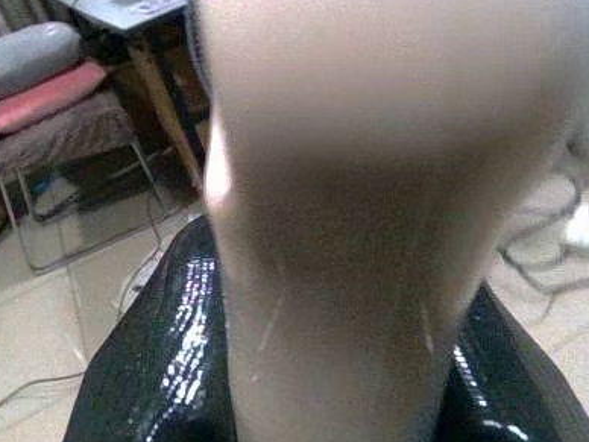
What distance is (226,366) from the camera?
5.9 centimetres

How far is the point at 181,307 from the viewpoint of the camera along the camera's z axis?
62 millimetres

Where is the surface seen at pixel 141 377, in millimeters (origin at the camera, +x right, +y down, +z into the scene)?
(-14, 14, 58)

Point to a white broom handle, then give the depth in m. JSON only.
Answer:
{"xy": [386, 119], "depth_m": 0.046}

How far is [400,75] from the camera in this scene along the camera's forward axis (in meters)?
0.045

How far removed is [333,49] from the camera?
0.146ft

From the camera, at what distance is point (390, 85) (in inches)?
1.78

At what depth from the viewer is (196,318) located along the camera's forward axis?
0.199 ft

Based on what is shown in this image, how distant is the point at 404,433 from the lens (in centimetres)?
5.9

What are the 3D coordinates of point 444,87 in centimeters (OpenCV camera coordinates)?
(1.1, -1.0, 4.6)

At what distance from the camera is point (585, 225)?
1.169 m
